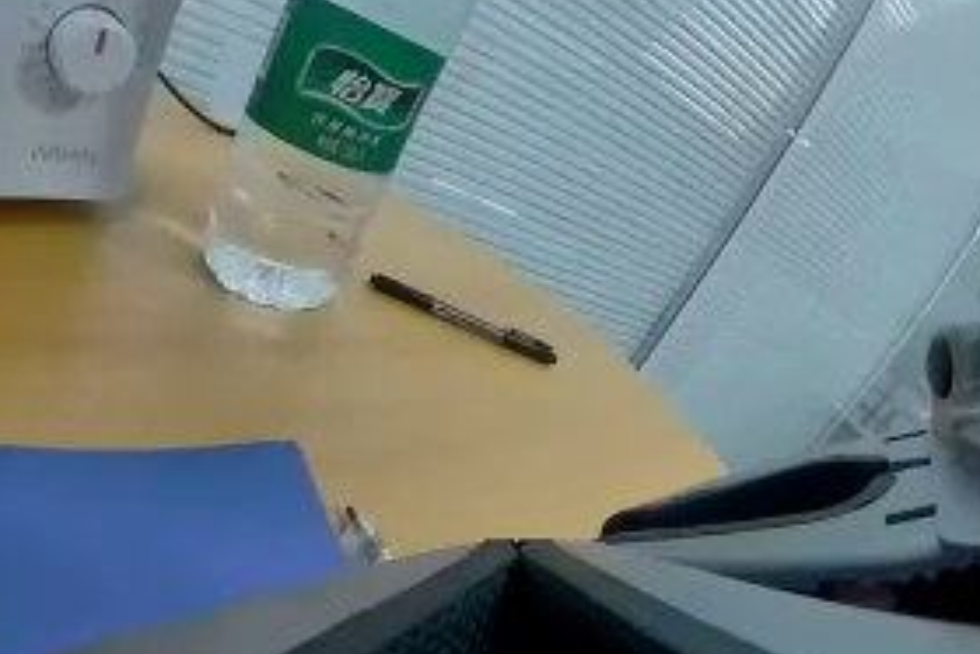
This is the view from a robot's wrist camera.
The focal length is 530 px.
- Looking at the green label near column 341, row 85, how wide is it? Measure in millimeters.
- For the green label near column 341, row 85, the width is 78mm.
- Quick one: depth of the green label near column 341, row 85? Measure in millimeters.
- From where the picture was taken, the green label near column 341, row 85 is about 236mm away.
